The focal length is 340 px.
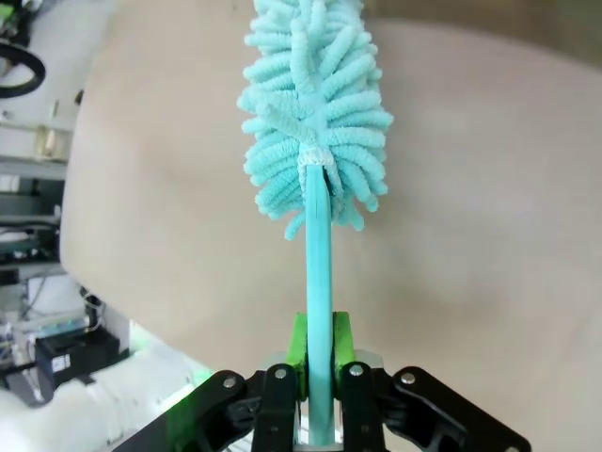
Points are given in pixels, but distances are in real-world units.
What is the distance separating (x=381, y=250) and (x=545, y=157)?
16.9 centimetres

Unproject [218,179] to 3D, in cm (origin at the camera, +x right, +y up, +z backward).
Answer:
(-8.8, 5.9, -36.0)

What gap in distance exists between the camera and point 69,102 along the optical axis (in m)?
1.995

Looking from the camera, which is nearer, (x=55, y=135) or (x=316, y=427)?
(x=316, y=427)

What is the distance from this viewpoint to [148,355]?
0.546 m

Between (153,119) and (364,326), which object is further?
(153,119)

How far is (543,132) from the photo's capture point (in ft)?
0.745

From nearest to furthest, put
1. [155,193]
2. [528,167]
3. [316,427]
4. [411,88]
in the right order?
[316,427] → [528,167] → [411,88] → [155,193]

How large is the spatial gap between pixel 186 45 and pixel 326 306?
1.330ft

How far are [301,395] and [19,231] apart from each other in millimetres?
2210

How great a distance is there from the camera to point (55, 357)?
4.582ft

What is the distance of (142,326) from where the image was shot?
42.6 centimetres

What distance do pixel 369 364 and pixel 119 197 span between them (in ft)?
1.445

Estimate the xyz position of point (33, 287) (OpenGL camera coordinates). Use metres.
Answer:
(-1.544, -0.315, -1.517)

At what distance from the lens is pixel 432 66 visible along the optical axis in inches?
10.38

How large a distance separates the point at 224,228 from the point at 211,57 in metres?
0.207

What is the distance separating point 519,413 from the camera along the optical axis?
0.238 m

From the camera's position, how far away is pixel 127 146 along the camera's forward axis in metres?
0.426

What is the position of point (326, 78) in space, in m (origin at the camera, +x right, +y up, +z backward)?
(0.010, 0.060, -0.122)

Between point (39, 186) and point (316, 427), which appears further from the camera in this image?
point (39, 186)

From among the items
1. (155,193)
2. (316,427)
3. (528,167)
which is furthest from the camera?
(155,193)

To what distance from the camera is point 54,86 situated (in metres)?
2.096

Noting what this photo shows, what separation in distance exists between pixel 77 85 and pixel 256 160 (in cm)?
267.1
